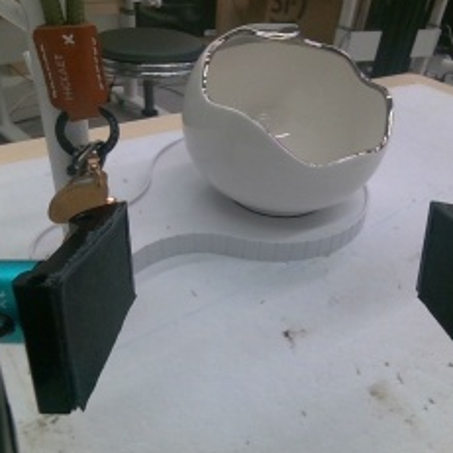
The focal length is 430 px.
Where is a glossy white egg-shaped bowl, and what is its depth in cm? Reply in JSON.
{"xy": [287, 114], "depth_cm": 32.9}
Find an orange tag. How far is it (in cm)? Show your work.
Pixel: (67, 44)
Edges: (63, 26), (82, 118)
Apparent size = √((82 − 63)² + (118 − 26)²) = 94 px
True size ≈ 3.8 cm
Distance = focal length × true size / apparent size = 430 × 3.8 / 94 = 17.4 cm
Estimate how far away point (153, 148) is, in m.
0.375
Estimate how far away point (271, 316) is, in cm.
23.6
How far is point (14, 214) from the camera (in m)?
0.286
